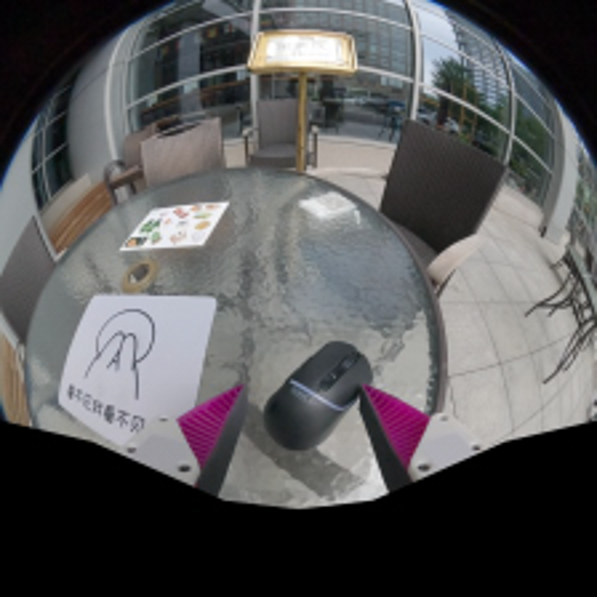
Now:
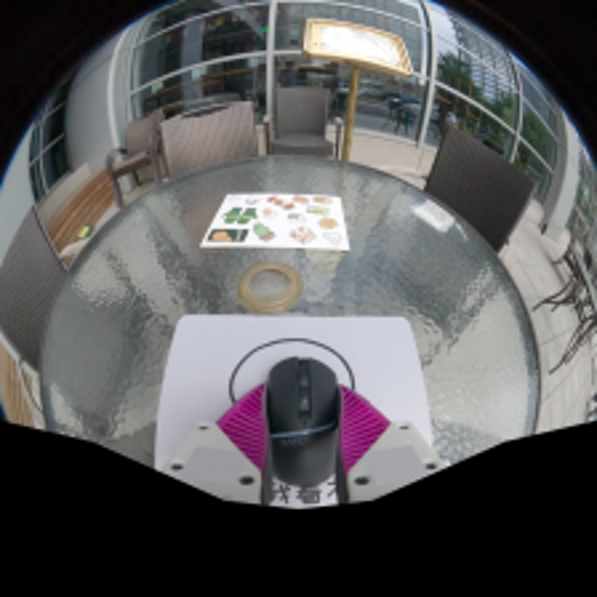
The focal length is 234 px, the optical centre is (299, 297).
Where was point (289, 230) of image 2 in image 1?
[171, 234]
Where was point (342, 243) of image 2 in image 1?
[201, 240]
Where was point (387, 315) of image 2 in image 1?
[201, 296]
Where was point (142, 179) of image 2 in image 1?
[138, 190]
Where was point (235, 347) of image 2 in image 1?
[106, 315]
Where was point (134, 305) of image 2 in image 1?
[76, 290]
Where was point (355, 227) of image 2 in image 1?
[224, 226]
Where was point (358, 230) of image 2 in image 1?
[224, 228]
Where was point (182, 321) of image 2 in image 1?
[92, 299]
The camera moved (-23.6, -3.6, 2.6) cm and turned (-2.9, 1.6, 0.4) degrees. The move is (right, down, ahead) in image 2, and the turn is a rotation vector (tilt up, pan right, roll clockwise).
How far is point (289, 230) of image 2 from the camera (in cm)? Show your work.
Same point in image 1: (171, 234)
Lens distortion: too large to triangulate
Estimated depth ≈ 34.2 cm
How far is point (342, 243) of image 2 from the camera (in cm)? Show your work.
Same point in image 1: (201, 240)
Lens distortion: too large to triangulate
Estimated depth ≈ 32.6 cm
